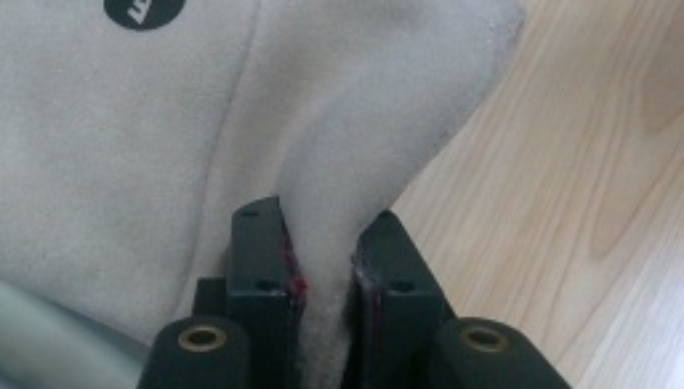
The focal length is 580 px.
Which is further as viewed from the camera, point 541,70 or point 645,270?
point 541,70

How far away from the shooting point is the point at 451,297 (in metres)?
0.23

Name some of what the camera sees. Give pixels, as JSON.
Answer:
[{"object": "small round black logo", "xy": [147, 1]}]

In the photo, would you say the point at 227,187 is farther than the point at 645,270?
No

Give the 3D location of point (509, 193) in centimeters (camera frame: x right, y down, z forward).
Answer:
(6.7, 0.0, 24.7)

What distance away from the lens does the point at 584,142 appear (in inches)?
9.94

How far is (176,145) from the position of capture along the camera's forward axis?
0.393ft

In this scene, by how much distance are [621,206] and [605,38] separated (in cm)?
8.1

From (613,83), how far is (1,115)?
9.34 inches

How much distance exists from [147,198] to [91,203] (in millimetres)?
12

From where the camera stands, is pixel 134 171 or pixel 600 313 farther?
pixel 600 313

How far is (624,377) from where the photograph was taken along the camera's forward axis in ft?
0.69

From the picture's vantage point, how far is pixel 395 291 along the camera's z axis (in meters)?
0.08

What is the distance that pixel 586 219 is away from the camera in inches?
9.34

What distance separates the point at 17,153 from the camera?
119 mm

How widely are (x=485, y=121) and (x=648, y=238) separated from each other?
0.255 ft

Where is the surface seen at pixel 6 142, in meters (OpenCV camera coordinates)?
(-0.074, -0.012, 0.120)

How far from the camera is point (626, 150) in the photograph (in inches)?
9.77
